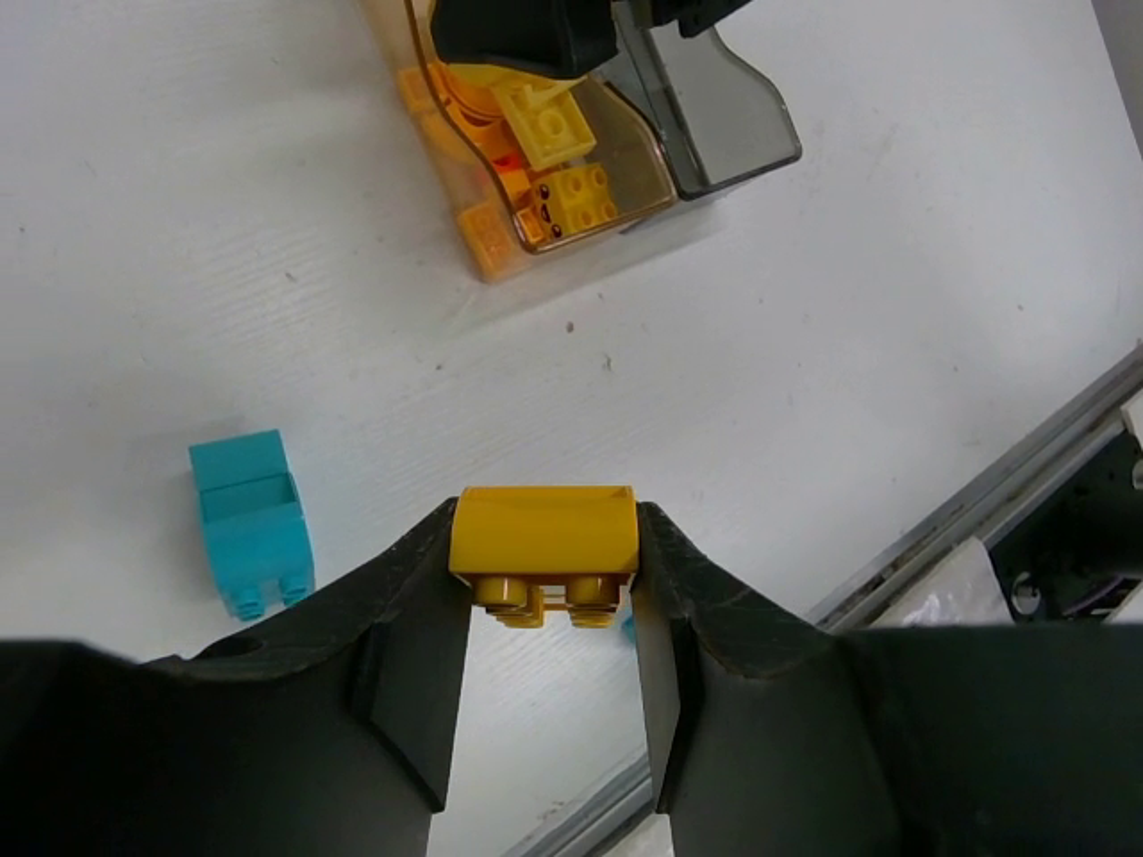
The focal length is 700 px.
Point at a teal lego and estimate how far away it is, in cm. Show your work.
Location: (256, 536)
Edge pixels: (234, 438), (269, 601)
Apparent size = √((269 - 234)² + (601 - 438)²) = 167 px
True size ≈ 6.1 cm
Distance = focal length × true size / apparent size = 700 × 6.1 / 167 = 25.6 cm
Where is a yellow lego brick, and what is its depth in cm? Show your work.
Location: (574, 204)
Edge pixels: (536, 211), (608, 189)
Apparent size = √((608 - 536)² + (211 - 189)²) = 75 px
True size ≈ 3.6 cm
Distance = focal length × true size / apparent size = 700 × 3.6 / 75 = 33.6 cm
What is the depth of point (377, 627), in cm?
8.1
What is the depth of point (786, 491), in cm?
40.5
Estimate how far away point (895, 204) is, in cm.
45.7
